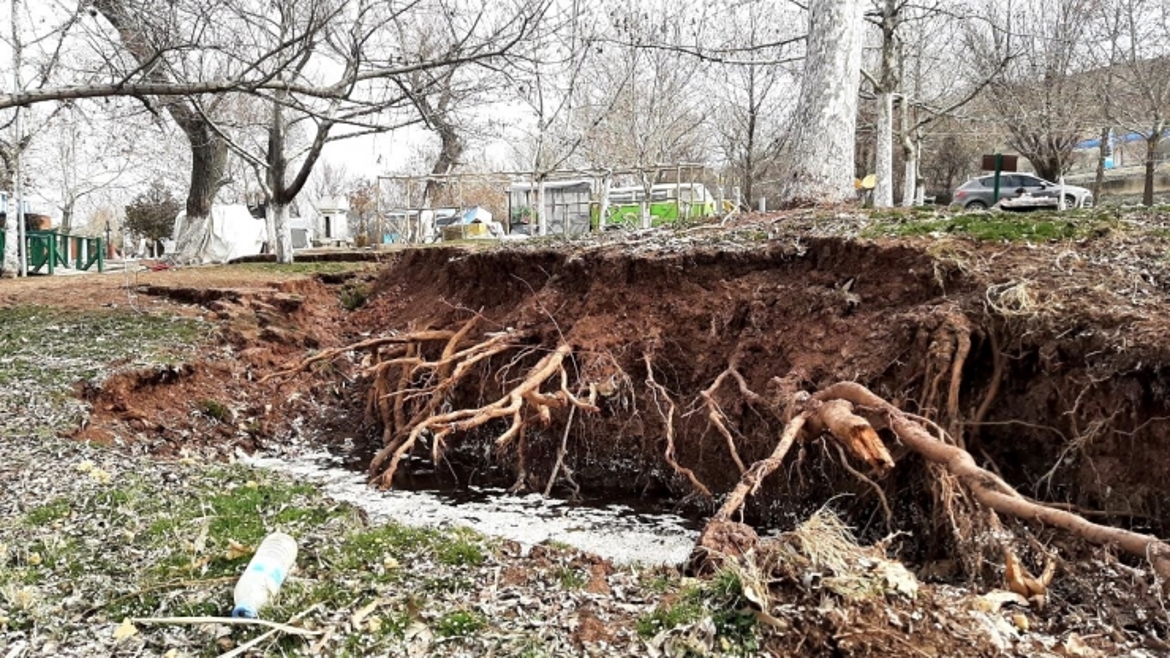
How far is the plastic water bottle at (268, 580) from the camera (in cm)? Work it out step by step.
Opposite edges: (288, 534), (236, 617)
True size ≈ 41.1 cm
Size in pixels = √((288 − 236)² + (617 − 534)²) = 98 px
Focal length ≈ 850 px
Distance from the camera = focal length × true size / size in pixels = 850 × 41.1 / 98 = 356.5 cm
